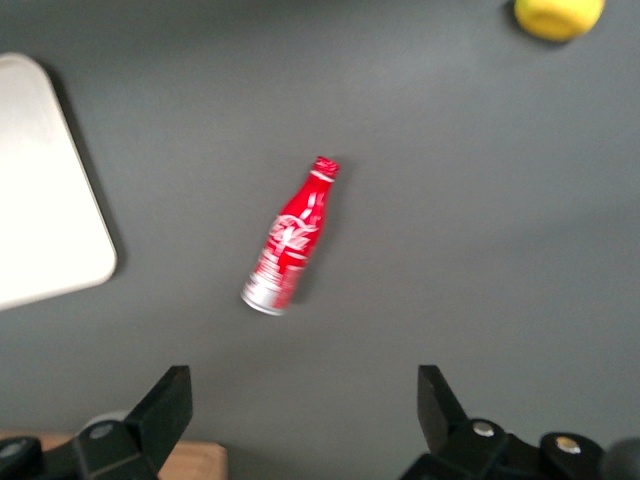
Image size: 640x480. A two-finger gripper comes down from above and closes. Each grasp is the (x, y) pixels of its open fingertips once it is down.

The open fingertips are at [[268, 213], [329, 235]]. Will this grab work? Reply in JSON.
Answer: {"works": true}

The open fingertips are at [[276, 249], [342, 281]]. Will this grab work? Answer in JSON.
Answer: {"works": false, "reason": "finger_hits_object"}

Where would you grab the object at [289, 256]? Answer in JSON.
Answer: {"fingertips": [[265, 221], [322, 247]]}

